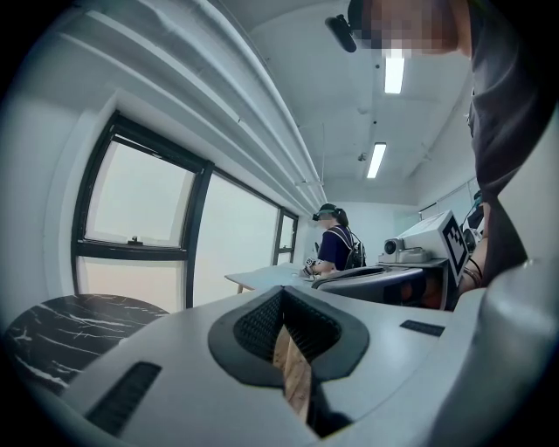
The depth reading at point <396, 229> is 303 centimetres.
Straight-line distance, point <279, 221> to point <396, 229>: 329 centimetres.
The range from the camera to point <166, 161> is 79 centimetres.
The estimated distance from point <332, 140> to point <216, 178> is 242 centimetres.
